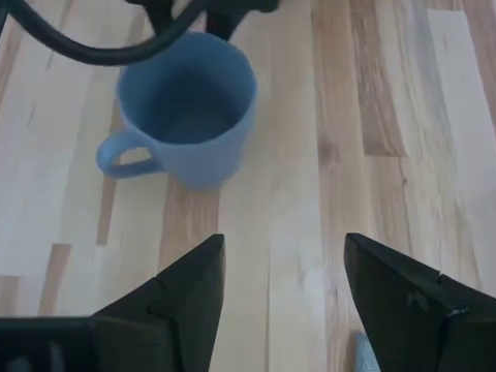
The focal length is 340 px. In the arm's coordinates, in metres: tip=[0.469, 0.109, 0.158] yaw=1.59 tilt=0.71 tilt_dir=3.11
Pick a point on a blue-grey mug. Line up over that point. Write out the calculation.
Blue-grey mug: at (189, 109)
Where the gripper would land: (258, 285)
Gap right in the image ≈ -0.059 m
Gap up in the image ≈ 0.143 m
Image right, in the arm's axes = (cos(yaw), sin(yaw)) = (cos(1.59), sin(1.59)) = (-0.019, 1.000)
Image up, in the arm's axes = (-sin(yaw), cos(yaw)) = (-1.000, -0.019)
Move = gap right · image right + gap up · image up = -0.059 · (-0.019, 1.000) + 0.143 · (-1.000, -0.019) = (-0.142, -0.062) m
New position = tip + move = (0.469, 0.109) + (-0.142, -0.062) = (0.327, 0.047) m
Distance to move = √((-0.142)² + (-0.062)²) = 0.155 m
Lined up to begin with (within 0.02 m)? 0.155 ≥ 0.02, so no
